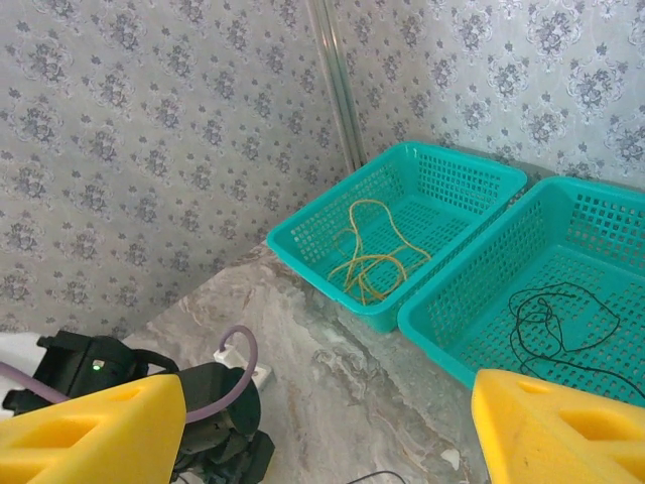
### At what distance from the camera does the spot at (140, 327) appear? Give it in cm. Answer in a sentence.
The camera is 71.5 centimetres from the spot at (140, 327).

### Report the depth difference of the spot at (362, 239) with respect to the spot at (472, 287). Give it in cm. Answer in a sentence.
My estimate is 21.5 centimetres.

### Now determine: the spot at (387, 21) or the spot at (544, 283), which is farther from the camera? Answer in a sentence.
The more distant is the spot at (387, 21).

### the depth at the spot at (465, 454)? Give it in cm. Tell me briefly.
Maybe 42.6 centimetres.

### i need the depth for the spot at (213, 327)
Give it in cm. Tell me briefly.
Somewhere near 66.8 centimetres.

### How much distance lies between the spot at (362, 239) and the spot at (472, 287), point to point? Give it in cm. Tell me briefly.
Best guess: 25.6 centimetres.

